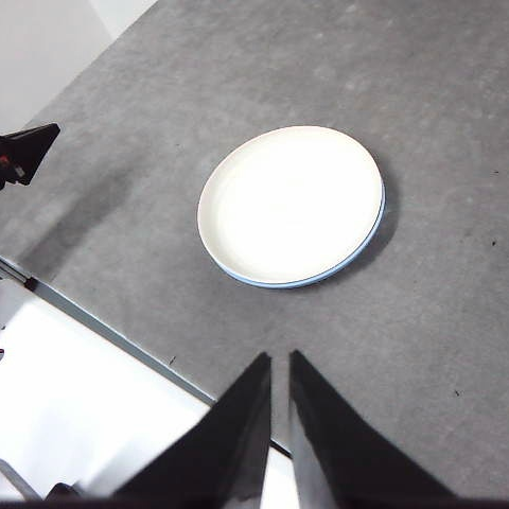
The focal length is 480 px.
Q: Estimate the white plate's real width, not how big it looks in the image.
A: 0.199 meters
